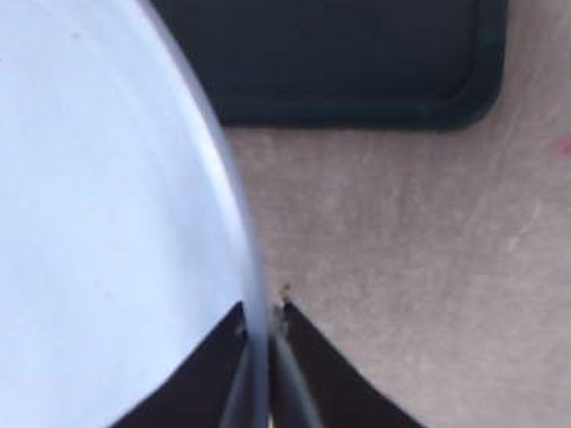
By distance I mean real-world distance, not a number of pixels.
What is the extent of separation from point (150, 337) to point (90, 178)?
0.039m

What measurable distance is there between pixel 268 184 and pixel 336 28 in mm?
80

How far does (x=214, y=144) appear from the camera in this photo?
108mm

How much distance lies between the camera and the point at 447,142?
30.5 cm

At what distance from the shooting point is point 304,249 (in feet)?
1.032

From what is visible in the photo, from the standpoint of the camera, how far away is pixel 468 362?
11.41 inches

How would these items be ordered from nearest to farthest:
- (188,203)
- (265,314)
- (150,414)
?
(150,414) → (265,314) → (188,203)

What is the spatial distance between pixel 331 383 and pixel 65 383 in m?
0.103

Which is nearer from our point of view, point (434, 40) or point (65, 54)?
point (65, 54)

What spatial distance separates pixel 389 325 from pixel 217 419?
0.219 m

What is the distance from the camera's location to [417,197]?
305 millimetres

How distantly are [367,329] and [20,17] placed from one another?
0.670ft

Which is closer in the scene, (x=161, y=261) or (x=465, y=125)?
(x=161, y=261)

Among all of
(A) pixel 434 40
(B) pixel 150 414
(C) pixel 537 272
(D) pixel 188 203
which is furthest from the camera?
(A) pixel 434 40

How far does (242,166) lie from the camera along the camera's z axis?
12.93 inches

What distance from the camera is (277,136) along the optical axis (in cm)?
32.6

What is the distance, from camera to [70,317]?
0.171 meters

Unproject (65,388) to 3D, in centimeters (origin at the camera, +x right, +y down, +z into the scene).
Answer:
(-5.6, 4.5, 17.8)

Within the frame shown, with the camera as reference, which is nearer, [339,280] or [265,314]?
[265,314]

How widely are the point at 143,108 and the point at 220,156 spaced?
0.036 meters

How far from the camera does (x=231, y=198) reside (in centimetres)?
11.0

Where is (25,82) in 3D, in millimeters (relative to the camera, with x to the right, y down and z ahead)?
(-57, -29, 151)

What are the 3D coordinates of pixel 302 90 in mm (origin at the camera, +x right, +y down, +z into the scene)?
(8, -58, 323)
